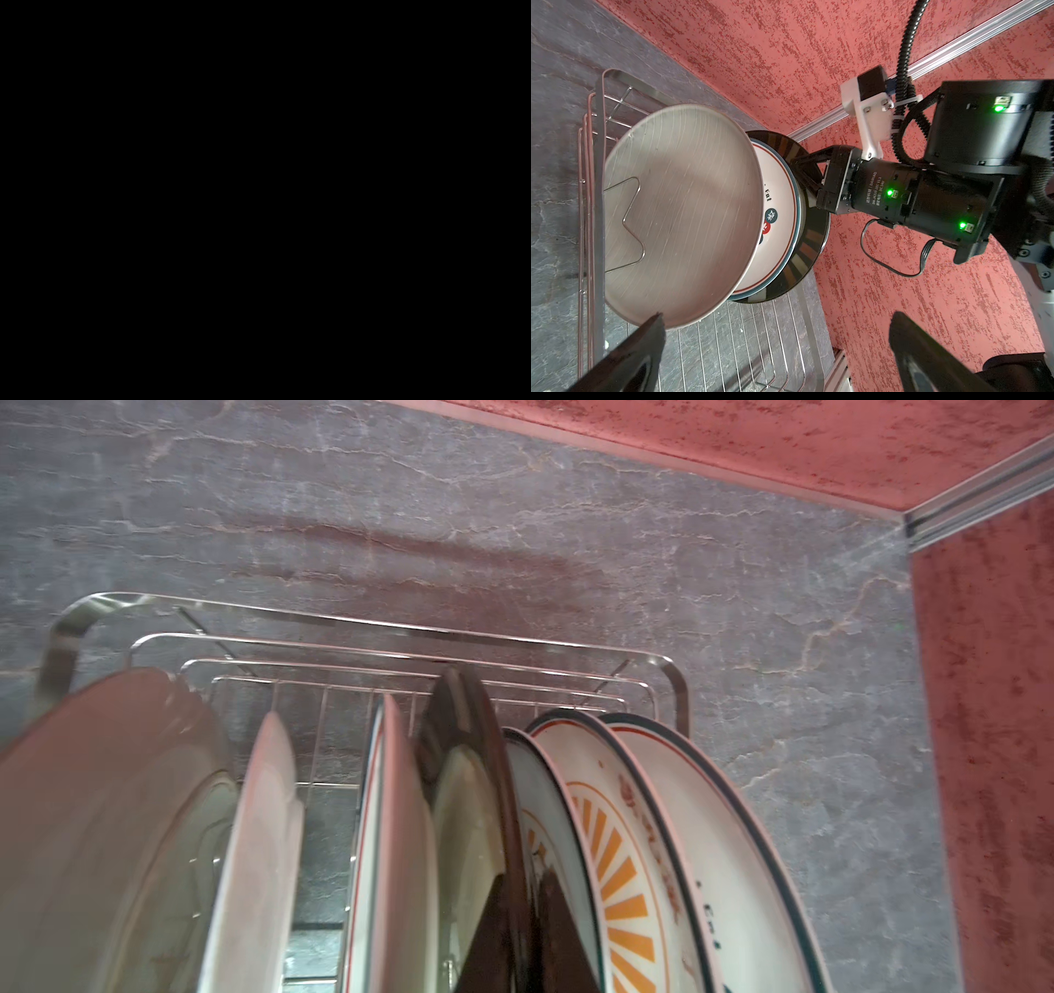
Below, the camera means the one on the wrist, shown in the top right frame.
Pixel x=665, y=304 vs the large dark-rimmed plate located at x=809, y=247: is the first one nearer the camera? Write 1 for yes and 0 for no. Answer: 1
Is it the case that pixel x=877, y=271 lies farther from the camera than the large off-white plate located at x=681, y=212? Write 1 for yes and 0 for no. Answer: 1
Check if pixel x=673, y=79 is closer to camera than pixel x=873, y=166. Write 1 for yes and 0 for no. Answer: 0
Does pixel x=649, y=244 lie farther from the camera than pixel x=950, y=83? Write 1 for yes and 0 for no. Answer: 1
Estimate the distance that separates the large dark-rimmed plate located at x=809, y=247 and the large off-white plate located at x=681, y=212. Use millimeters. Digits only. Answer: 153
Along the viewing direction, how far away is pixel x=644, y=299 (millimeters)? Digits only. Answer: 196
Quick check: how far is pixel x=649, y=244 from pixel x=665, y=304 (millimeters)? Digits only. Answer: 55
